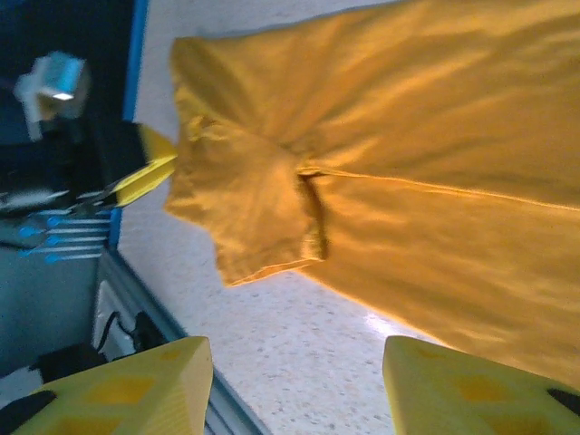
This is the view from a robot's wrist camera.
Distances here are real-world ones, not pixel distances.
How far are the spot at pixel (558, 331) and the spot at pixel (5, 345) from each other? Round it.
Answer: ~82 cm
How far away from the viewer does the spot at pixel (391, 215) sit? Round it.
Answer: ~24 cm
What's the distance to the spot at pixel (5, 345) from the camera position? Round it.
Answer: ~64 cm
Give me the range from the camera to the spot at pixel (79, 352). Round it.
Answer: ~43 cm
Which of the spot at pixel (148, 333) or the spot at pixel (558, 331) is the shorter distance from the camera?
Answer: the spot at pixel (558, 331)
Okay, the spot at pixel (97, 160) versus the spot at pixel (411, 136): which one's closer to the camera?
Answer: the spot at pixel (411, 136)
